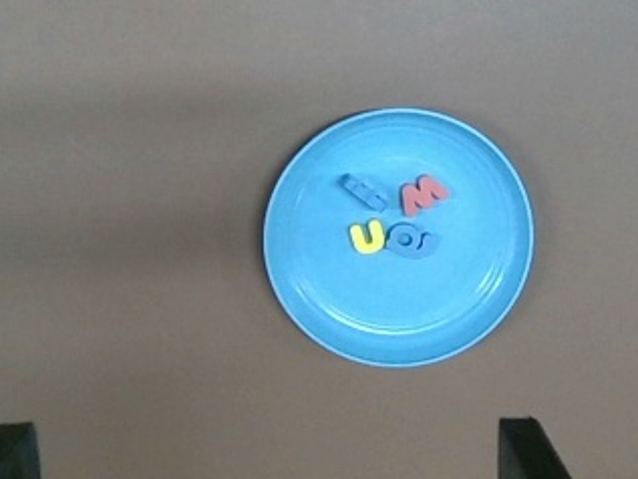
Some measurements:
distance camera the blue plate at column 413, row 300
59.8 centimetres
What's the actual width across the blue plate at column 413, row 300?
19.8 centimetres
